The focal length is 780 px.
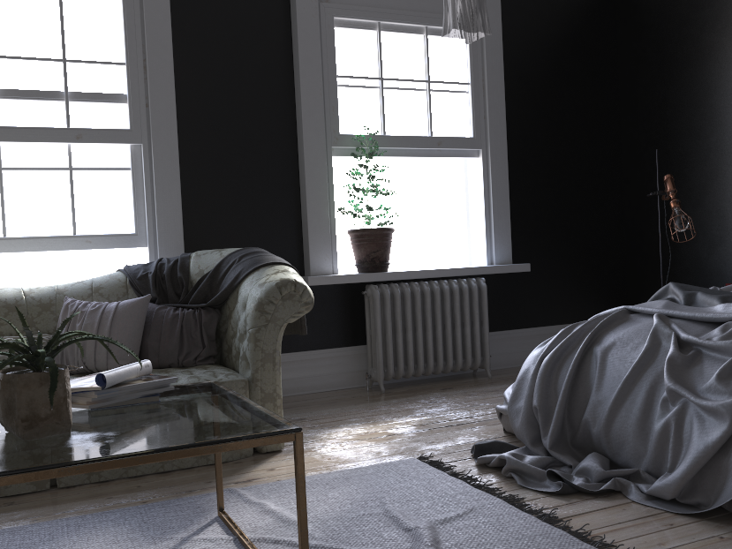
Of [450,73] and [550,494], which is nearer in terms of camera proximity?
[550,494]

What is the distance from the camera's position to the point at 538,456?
3570 millimetres

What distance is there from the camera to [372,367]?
241 inches

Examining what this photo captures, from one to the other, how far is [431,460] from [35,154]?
133 inches

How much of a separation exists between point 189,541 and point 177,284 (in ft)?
7.39

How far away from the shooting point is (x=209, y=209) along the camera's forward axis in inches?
229

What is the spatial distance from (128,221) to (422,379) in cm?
263

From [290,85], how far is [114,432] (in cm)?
421

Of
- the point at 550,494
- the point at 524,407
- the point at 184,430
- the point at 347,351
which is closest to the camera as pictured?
the point at 184,430

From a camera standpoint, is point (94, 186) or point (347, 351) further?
point (347, 351)

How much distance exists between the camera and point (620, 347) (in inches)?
144

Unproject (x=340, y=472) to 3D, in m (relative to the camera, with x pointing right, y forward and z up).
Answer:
(-0.12, 3.78, -0.96)

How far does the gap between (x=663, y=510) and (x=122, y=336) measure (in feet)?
9.88

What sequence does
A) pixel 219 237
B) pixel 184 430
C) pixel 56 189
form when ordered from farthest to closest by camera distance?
pixel 219 237 → pixel 56 189 → pixel 184 430

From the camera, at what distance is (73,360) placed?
14.7ft

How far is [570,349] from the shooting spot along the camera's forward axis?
393 cm

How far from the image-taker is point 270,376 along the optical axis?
4261 mm

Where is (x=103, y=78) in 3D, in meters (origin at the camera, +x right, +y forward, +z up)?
(-1.79, 5.44, 1.34)

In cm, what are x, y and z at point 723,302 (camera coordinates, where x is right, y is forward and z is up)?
(171, 369, -13)

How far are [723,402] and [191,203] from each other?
401 centimetres

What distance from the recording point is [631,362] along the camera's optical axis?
3.53 meters

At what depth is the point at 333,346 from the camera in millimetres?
6203

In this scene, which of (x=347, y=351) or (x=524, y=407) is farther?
(x=347, y=351)
